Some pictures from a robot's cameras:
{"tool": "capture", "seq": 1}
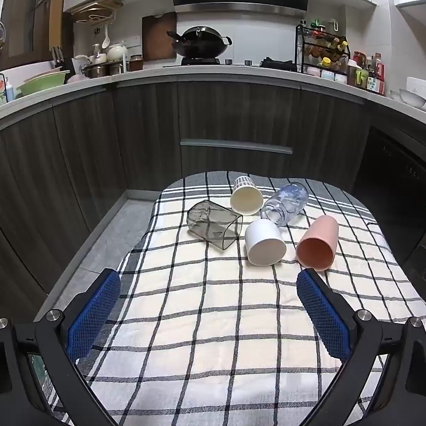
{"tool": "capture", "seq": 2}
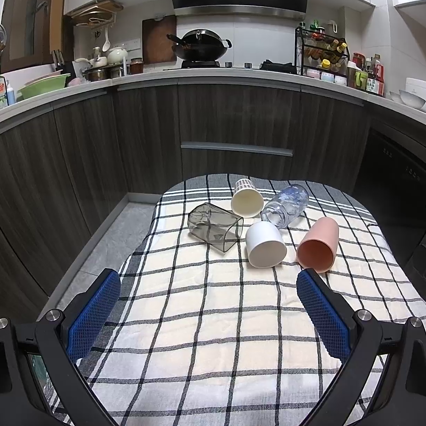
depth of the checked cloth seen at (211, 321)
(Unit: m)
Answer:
0.281 m.
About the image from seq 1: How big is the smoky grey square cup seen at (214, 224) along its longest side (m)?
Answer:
0.107 m.
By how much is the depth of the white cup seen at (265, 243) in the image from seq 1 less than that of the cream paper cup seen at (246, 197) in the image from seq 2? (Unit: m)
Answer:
0.130 m.
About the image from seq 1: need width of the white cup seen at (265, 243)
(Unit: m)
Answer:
0.063 m.
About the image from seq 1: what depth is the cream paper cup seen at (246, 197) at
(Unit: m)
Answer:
0.465 m.
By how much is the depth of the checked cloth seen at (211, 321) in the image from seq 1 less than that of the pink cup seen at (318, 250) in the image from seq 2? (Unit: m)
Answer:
0.084 m.
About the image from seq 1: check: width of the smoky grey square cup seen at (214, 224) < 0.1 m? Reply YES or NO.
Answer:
YES.
